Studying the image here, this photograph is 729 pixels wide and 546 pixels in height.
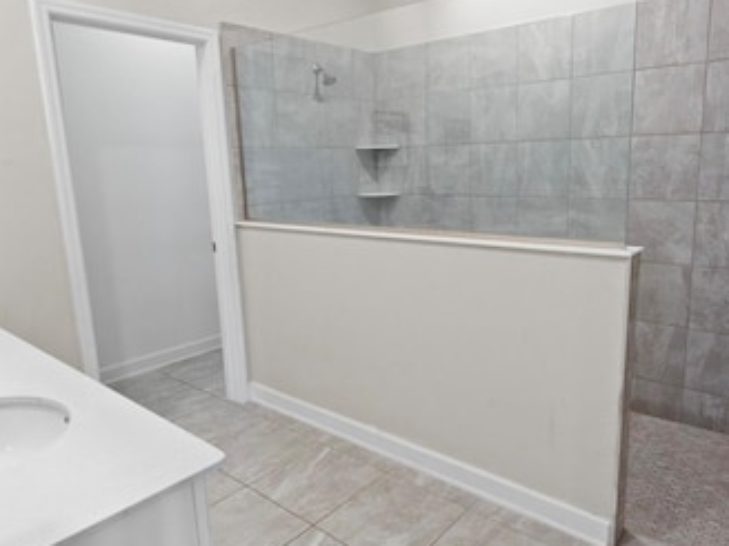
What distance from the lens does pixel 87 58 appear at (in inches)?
131

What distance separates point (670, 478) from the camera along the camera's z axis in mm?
2085

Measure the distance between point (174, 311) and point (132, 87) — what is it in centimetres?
153

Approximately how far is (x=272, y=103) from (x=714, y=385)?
2676 mm

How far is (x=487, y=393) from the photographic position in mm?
2004

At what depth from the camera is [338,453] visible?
98.5 inches

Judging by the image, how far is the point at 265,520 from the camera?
207 cm

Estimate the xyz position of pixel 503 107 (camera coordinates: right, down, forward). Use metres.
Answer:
(0.63, -0.74, 2.21)

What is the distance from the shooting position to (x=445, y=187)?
8.29 feet

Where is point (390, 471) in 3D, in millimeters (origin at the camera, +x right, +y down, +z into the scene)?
(136, 863, 2317)

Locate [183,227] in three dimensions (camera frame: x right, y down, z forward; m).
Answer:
(-1.24, -0.34, 3.87)

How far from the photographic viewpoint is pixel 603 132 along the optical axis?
1722mm

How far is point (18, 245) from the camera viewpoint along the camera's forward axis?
2.32m

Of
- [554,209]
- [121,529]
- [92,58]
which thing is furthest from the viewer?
[92,58]

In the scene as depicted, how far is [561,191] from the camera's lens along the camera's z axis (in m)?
1.87

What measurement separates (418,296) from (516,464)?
75cm

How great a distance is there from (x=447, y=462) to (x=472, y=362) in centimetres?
47

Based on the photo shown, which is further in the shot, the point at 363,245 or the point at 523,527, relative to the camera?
the point at 363,245

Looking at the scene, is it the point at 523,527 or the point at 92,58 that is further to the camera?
the point at 92,58

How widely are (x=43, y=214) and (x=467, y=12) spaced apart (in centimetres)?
203

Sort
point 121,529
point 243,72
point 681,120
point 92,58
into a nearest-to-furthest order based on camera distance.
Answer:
1. point 121,529
2. point 681,120
3. point 243,72
4. point 92,58

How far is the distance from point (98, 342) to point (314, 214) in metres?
1.75
